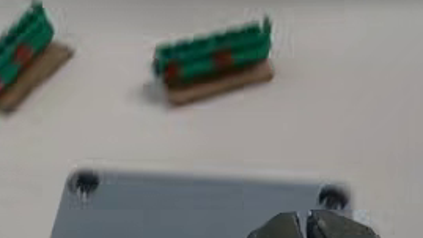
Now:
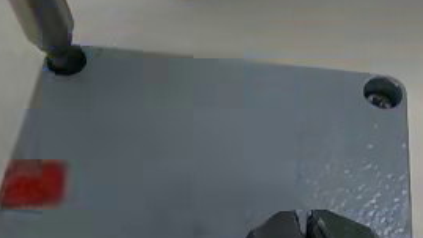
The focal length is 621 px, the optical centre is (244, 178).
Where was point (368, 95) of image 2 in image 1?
[323, 197]
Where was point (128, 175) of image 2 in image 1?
out of view
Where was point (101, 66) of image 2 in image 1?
[111, 182]
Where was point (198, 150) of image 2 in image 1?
out of view
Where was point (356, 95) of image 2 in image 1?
[314, 198]
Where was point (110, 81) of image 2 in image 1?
[122, 198]
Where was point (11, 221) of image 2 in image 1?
out of view
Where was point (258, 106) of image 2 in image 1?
[236, 213]
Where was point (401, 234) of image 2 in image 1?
out of view
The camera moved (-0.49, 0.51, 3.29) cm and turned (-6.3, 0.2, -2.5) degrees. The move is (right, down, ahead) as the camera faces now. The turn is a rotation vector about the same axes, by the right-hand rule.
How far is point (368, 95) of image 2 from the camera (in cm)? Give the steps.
Match in image 1: (323, 197)
Lens distortion: small
Corrected for the turn = (323, 197) rotated by (6.3, -0.2, 2.5) degrees = (322, 132)
Shift in x = 322 − 368 = -46 px
Pixels from centre = 322 − 244 = 78 px
Depth = (focal length × move right − pixels from centre × move ahead) ÷ shift = (621 × (-0.49) − 78 × 3.29) ÷ (-46) = (-304.29 − 256.62) ÷ (-46) = -560.91 ÷ (-46) = 12.2 cm
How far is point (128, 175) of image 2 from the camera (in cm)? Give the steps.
Match in image 1: out of view, so can't triangulate
Depth by eye ≈ 10.4 cm
